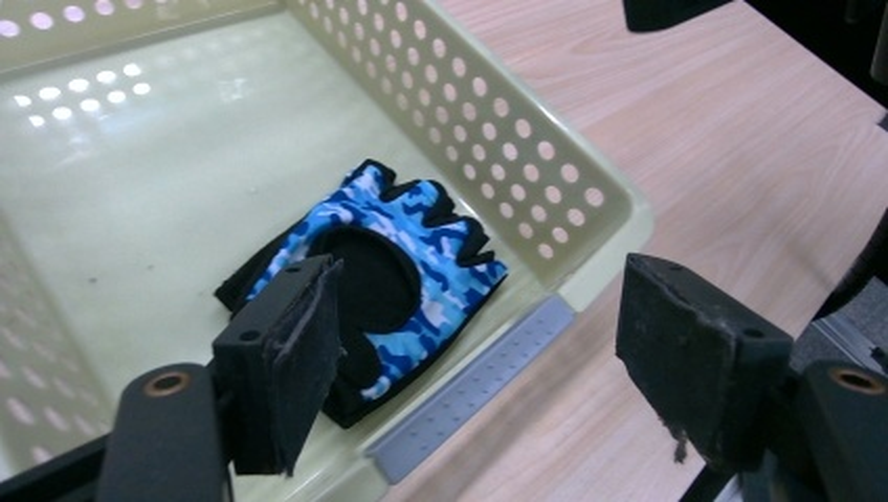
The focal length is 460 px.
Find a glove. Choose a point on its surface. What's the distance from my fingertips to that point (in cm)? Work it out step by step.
Where the fingertips would meet: pixel (482, 281), depth ≈ 11.4 cm
Glove: pixel (419, 279), depth ≈ 20.8 cm
Forward = object depth − fingertip depth = 20.8 − 11.4 = 9.4 cm
Right of the fingertips ≈ -2.1 cm
Down from the fingertips ≈ 0.5 cm
Distance = √(forward² + right² + down²) = √(9.4² + (-2.1)² + 0.5²) = 9.6 cm
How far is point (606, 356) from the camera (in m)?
0.240
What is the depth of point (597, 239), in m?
0.199
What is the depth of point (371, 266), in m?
0.204
